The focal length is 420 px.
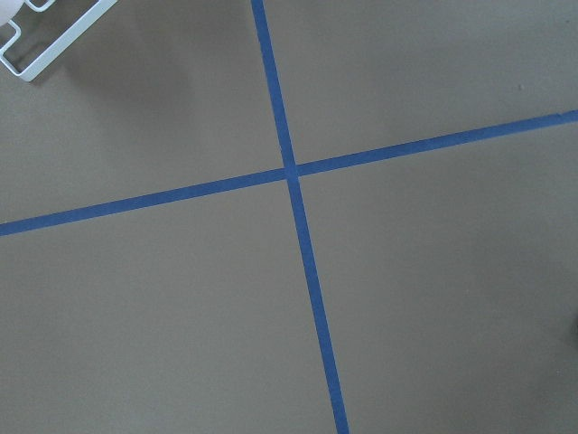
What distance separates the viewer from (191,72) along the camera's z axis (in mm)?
356

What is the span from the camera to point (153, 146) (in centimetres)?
35.5

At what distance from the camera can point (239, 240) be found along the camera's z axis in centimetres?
35.4

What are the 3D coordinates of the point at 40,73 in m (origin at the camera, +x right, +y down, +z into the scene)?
(-0.213, -0.124, 0.357)

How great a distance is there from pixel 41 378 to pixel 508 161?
434 mm

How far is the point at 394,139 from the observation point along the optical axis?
355 mm

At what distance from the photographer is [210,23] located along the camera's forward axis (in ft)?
1.172

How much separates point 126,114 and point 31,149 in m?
0.087

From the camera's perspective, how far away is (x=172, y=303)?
13.88 inches

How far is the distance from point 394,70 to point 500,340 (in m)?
0.244

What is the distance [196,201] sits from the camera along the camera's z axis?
35.4 centimetres

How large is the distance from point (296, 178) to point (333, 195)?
0.034 m

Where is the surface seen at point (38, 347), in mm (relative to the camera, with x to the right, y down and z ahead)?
(-211, 108, 352)

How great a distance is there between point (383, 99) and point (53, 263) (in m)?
0.311

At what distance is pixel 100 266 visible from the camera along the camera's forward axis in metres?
0.353

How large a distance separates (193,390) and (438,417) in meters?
0.206

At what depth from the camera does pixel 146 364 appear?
0.352 m

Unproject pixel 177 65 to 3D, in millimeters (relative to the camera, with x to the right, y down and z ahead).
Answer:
(-95, -131, 357)
